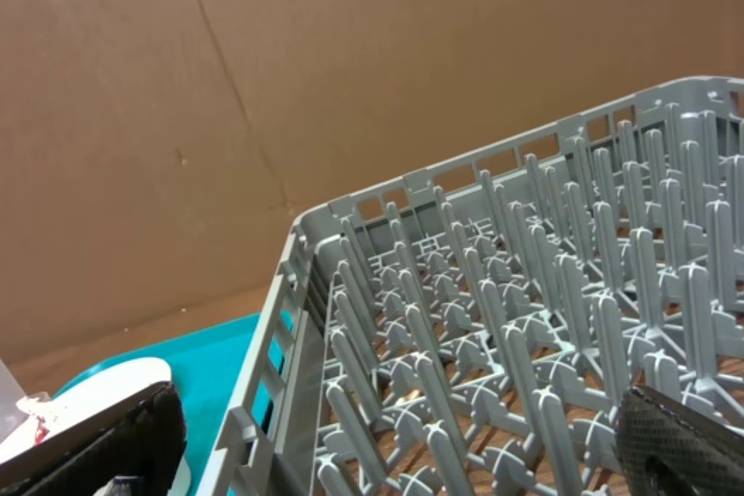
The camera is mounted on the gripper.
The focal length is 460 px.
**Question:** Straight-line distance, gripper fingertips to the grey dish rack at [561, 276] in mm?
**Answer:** 232

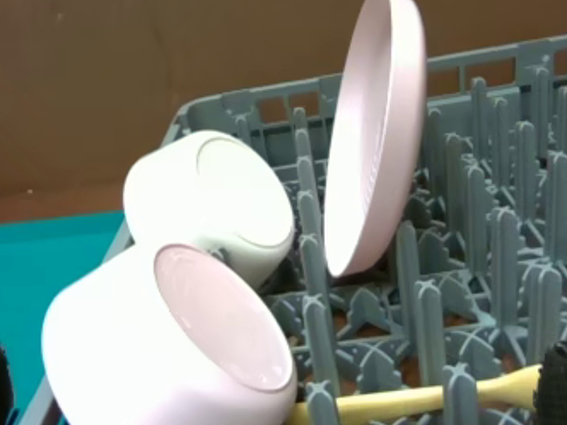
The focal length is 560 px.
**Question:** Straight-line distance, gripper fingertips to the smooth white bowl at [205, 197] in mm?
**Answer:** 232

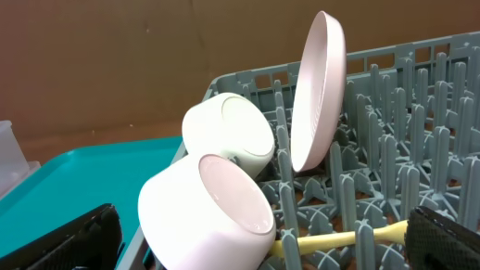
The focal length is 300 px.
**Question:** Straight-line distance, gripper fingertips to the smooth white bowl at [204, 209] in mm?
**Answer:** 121

